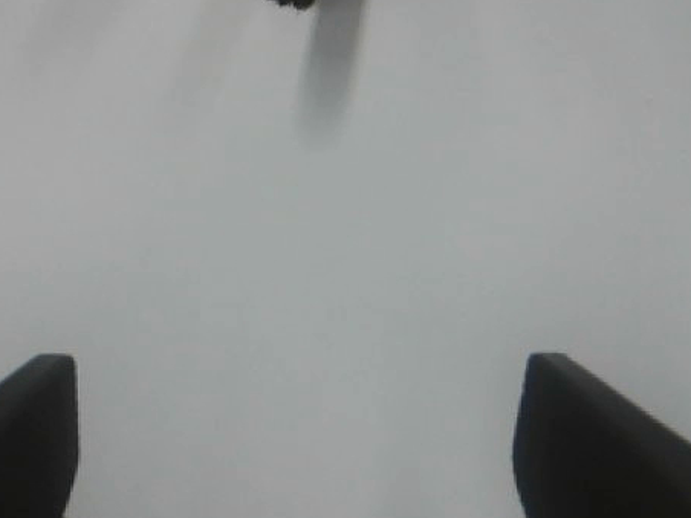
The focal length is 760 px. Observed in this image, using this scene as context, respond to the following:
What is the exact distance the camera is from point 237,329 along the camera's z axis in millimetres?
390

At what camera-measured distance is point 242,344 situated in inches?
15.20

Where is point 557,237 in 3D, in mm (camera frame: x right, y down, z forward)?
(116, -12, 431)

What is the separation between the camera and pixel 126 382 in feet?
1.220

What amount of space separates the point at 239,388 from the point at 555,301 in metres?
0.170

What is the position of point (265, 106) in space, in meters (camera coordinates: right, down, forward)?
(-0.050, -0.095, 0.469)

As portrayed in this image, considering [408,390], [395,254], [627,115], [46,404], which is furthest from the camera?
[627,115]

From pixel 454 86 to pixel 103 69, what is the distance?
0.739 feet

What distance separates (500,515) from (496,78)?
0.269m

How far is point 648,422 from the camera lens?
0.322 feet

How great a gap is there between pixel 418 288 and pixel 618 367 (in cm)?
10.4

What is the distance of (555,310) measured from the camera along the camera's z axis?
1.337ft

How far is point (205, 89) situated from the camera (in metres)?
0.474

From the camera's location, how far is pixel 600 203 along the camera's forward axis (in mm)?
445

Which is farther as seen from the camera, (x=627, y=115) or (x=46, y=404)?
(x=627, y=115)

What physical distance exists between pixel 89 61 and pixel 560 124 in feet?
0.983

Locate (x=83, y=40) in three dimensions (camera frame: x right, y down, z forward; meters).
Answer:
(-0.173, -0.144, 0.490)

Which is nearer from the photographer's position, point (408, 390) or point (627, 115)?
point (408, 390)

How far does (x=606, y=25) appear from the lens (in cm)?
52.3

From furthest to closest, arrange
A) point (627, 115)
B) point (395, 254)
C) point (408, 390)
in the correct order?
point (627, 115) > point (395, 254) > point (408, 390)

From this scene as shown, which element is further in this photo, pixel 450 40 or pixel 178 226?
pixel 450 40

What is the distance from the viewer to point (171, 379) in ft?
1.228

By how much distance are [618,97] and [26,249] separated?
36.6 cm
